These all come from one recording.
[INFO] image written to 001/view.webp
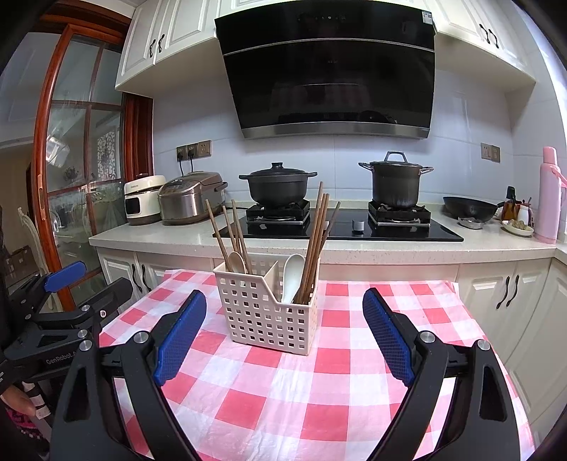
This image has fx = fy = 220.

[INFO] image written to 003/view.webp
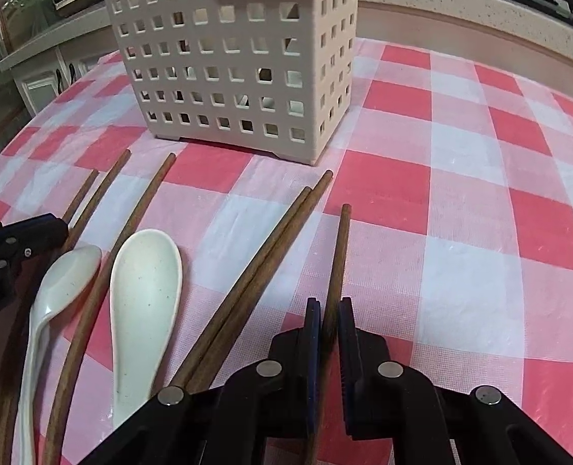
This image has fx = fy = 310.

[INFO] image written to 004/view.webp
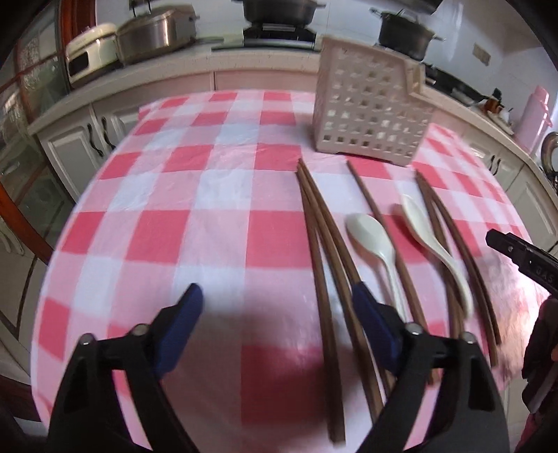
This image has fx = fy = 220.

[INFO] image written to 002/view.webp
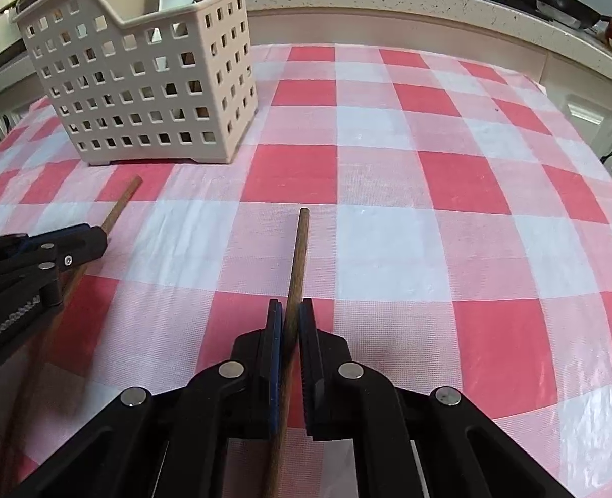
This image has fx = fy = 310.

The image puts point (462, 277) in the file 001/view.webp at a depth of 48 cm.
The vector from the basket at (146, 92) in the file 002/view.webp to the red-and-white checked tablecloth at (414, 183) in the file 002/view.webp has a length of 17 cm.
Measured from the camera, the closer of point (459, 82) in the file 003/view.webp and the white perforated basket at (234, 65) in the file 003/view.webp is the white perforated basket at (234, 65) in the file 003/view.webp.
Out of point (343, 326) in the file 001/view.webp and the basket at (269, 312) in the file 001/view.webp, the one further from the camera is point (343, 326) in the file 001/view.webp.
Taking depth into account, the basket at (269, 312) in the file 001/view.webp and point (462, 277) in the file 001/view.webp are 57 cm apart.
